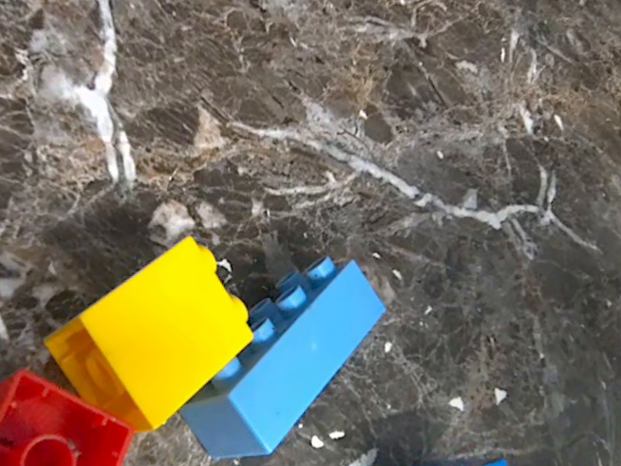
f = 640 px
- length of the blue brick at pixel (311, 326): 2.8 inches
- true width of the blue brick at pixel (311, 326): 1.0 inches
